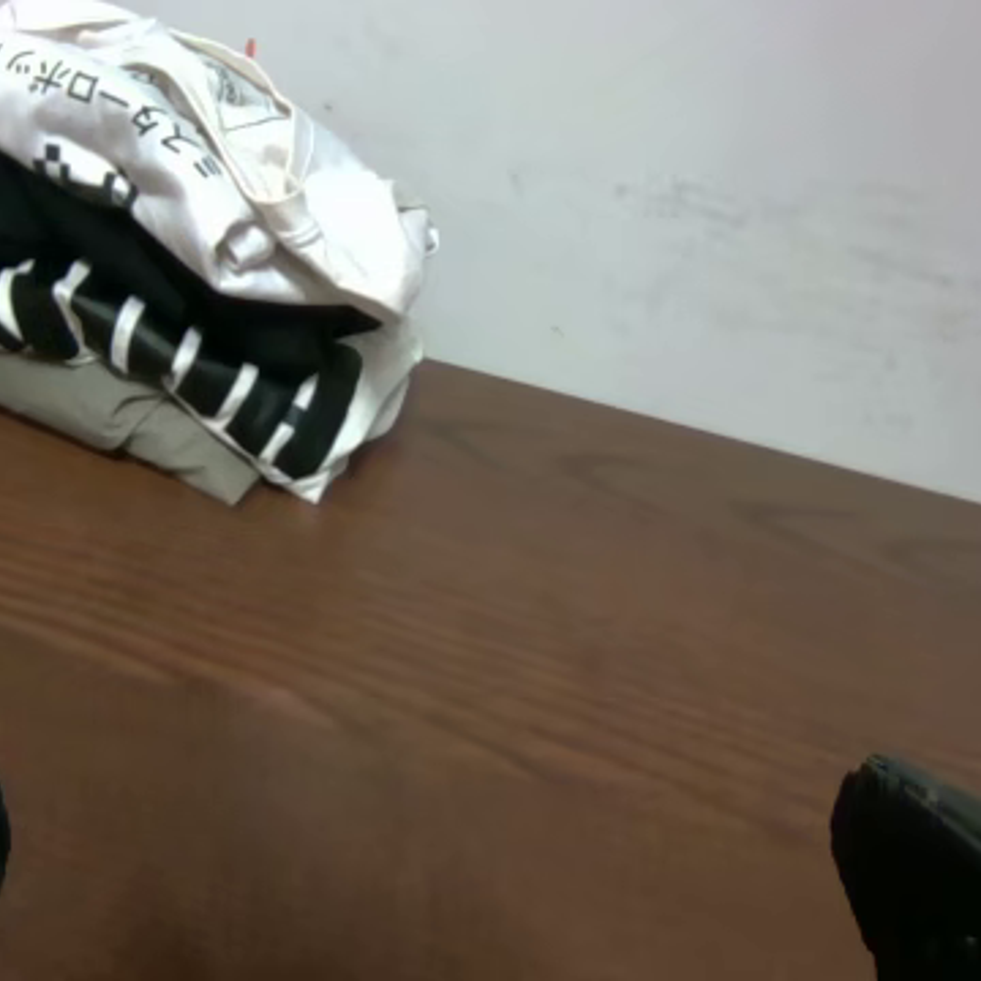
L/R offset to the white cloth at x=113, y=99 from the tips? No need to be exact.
left: 0.12m
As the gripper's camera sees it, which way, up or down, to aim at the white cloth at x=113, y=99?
up
